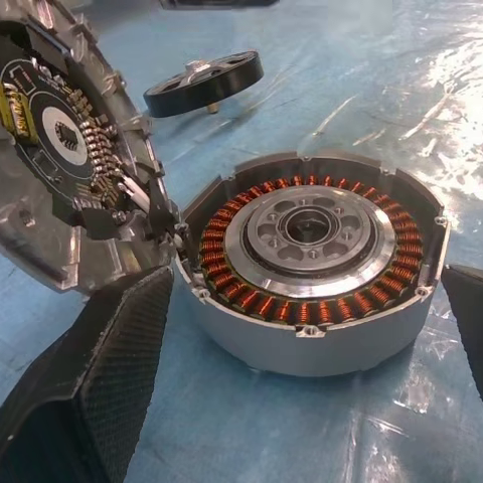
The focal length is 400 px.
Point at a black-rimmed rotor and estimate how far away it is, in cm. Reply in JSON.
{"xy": [204, 84], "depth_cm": 23.0}
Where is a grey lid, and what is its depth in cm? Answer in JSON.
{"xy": [37, 150], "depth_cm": 9.6}
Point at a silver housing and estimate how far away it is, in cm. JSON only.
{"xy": [312, 264], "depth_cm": 12.1}
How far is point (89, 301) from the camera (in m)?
0.077
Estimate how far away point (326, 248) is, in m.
0.126
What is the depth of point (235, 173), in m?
0.160
